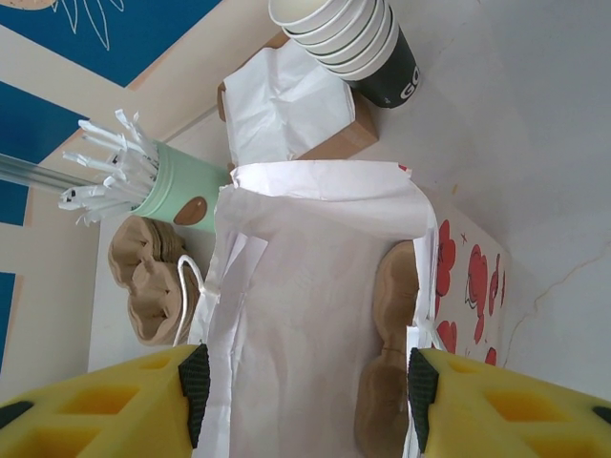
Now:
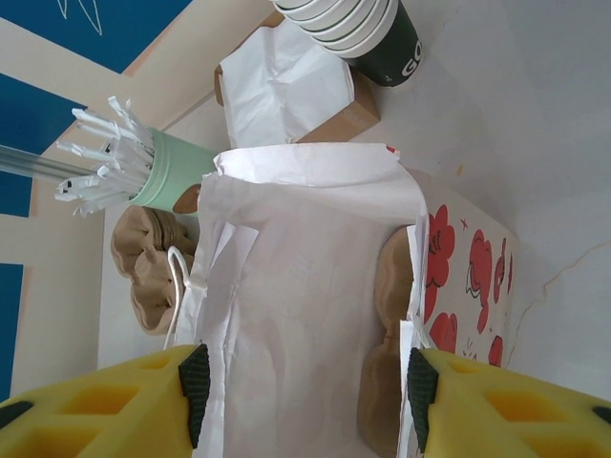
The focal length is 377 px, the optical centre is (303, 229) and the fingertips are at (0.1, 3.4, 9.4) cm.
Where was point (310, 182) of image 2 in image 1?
[323, 196]
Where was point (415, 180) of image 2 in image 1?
[426, 196]
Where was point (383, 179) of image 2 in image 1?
[391, 195]
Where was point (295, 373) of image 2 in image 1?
[297, 382]
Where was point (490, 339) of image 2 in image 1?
[485, 350]
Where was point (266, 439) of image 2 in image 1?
[269, 446]
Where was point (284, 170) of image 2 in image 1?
[299, 184]
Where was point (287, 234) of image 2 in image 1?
[294, 245]
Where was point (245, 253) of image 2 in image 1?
[254, 263]
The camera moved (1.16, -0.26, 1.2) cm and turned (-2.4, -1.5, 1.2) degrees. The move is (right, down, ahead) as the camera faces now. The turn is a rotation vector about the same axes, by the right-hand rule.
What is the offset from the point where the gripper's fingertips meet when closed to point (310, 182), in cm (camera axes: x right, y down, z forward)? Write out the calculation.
Same point in image 1: (323, 196)
Lens distortion: small
Without the rotation = (323, 196) rotated by (2.4, 1.5, -1.2) degrees = (332, 179)
Disparity in x = 332 - 310 = 22 px
Pixels from centre = 332 - 303 = 29 px
Depth = (focal length · move right - pixels from centre · move ahead) / disparity = (377 · 1.16 - 29 · 1.2) / 22 = (437.32 - 34.8) / 22 = 402.52 / 22 = 18.3 cm
Right of the camera = (x - centre x) · depth / focal length = (310 - 303) · 18.3 / 377 = 0.3 cm
Down from the camera = (y - centre y) · depth / focal length = (182 - 229) · 18.3 / 377 = -2.3 cm
From the fingertips = (right, down, depth) - fingertips = (0.3, -2.3, 18.3) - (0.1, 3.4, 9.4) = (0.2, -5.7, 8.9) cm
Between the fingers? no
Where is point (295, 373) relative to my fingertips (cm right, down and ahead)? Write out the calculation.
Same point in image 1: (297, 382)
Lens distortion: small
Without the rotation = (297, 382) rotated by (2.4, 1.5, -1.2) degrees = (310, 364)
Disparity in x = 310 - 295 = 15 px
Pixels from centre = 310 - 303 = 7 px
Depth = (focal length · move right - pixels from centre · move ahead) / disparity = (377 · 1.16 - 7 · 1.2) / 15 = (437.32 - 8.4) / 15 = 428.92 / 15 = 28.6 cm
Right of the camera = (x - centre x) · depth / focal length = (295 - 303) · 28.6 / 377 = -0.6 cm
Down from the camera = (y - centre y) · depth / focal length = (373 - 229) · 28.6 / 377 = 10.9 cm
From the fingertips = (right, down, depth) - fingertips = (-0.6, 10.9, 28.6) - (0.1, 3.4, 9.4) = (-0.7, 7.5, 19.2) cm
Between the fingers? no
